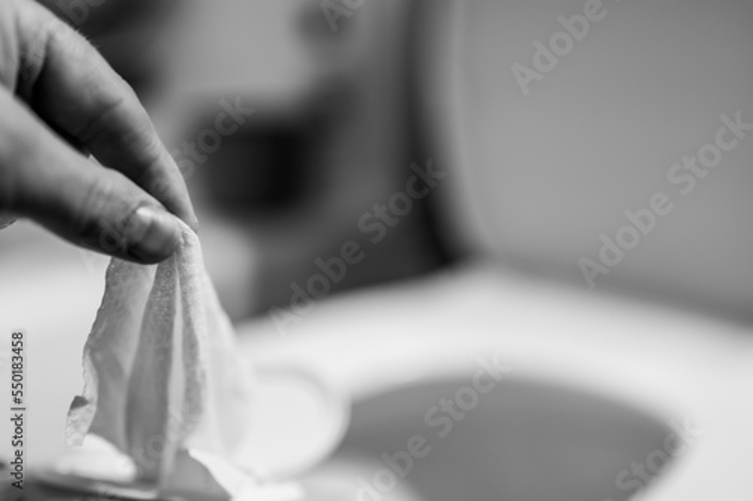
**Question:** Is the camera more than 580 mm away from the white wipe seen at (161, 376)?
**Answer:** no

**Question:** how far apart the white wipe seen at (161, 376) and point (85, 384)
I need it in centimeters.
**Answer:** About 2.6 cm apart.

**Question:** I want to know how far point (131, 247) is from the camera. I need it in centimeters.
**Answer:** Approximately 37.2 cm.

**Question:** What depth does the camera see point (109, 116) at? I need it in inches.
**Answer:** 15.8 in from the camera.

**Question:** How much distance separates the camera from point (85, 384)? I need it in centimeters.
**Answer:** 43.7 cm.

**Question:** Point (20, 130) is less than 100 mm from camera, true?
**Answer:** no

